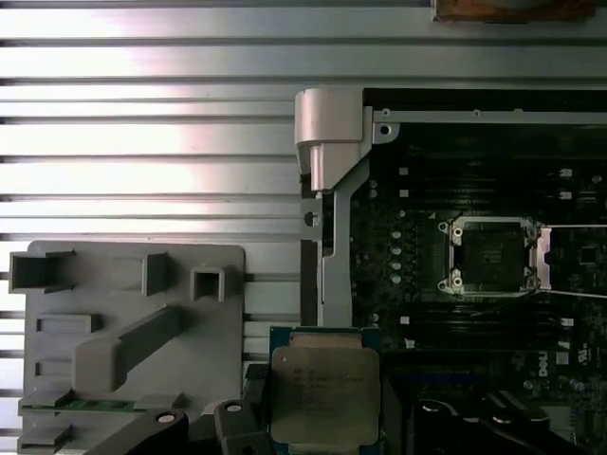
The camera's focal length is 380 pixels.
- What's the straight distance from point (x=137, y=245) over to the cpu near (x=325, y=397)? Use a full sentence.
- Taking depth into account, point (x=137, y=245) and the cpu near (x=325, y=397) are 291 millimetres apart.
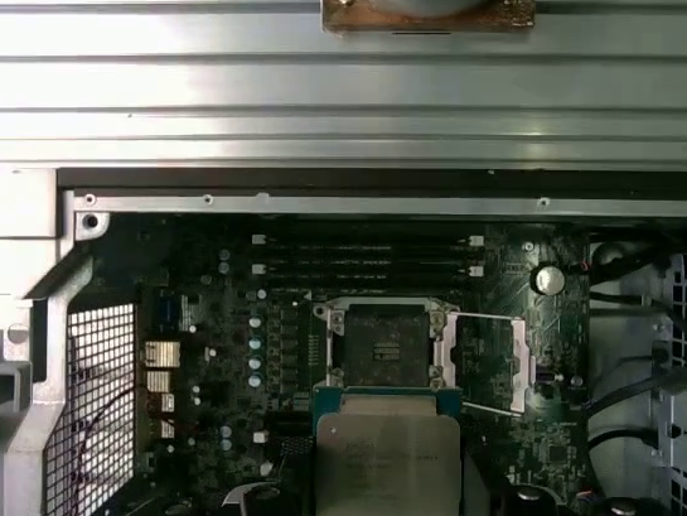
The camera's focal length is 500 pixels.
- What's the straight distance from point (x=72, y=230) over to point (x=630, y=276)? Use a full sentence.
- Taking depth into account, point (x=72, y=230) and point (x=630, y=276) are 358 millimetres apart.
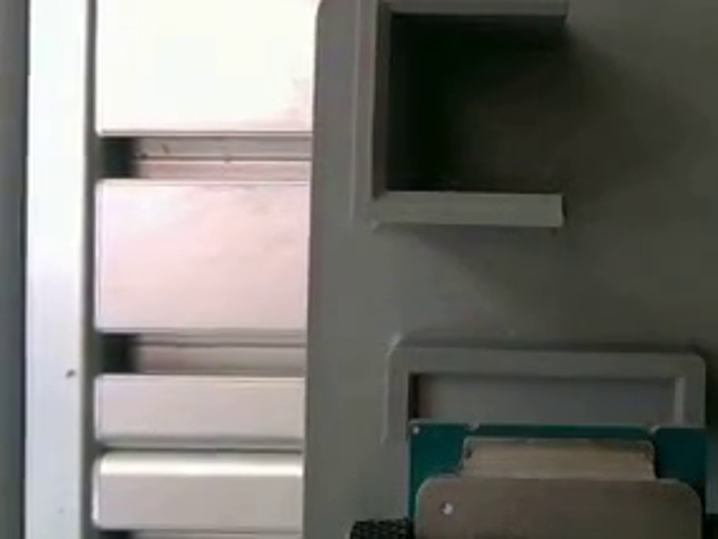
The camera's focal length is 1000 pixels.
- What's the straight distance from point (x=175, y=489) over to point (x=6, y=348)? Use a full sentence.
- Taking depth into account, point (x=175, y=489) and point (x=6, y=348) are 45 millimetres apart.
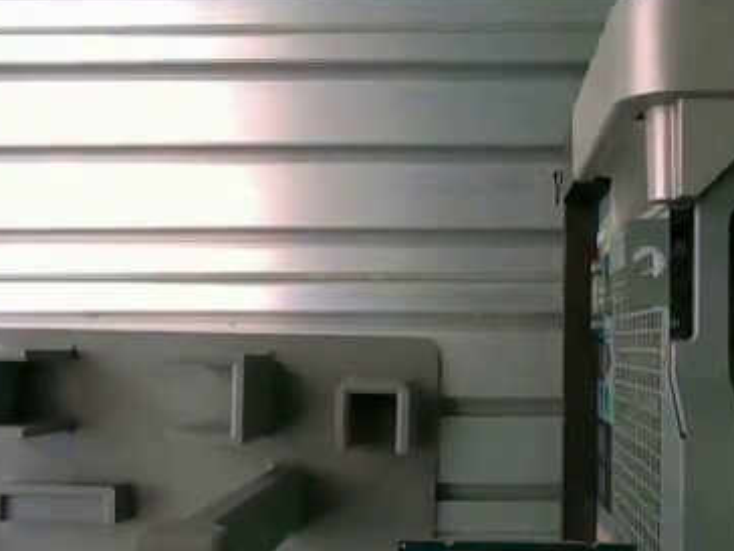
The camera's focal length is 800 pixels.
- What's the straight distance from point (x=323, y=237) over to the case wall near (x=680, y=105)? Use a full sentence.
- Taking depth into account, point (x=323, y=237) and the case wall near (x=680, y=105) are 211 millimetres apart.
